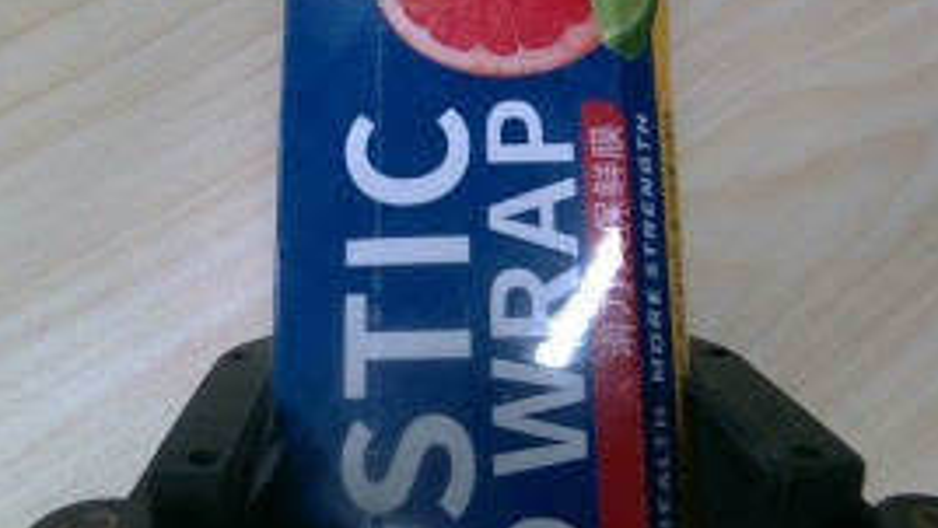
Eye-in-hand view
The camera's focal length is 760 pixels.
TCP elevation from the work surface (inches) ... 2.0
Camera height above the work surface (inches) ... 6.4
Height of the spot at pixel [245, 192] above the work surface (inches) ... 0.0
